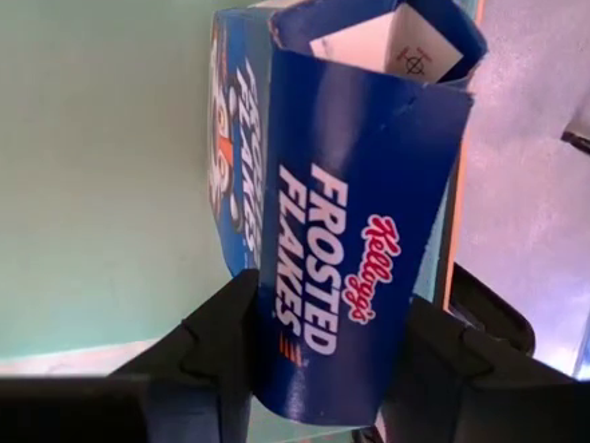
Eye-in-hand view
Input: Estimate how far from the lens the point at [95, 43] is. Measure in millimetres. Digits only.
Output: 165
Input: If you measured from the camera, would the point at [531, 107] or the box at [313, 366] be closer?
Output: box at [313, 366]
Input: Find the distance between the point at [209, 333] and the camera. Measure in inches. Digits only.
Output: 2.8
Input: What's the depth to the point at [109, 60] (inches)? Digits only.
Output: 6.6
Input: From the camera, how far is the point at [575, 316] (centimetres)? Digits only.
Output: 166.4
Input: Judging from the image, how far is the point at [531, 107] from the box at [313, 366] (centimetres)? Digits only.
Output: 137.6
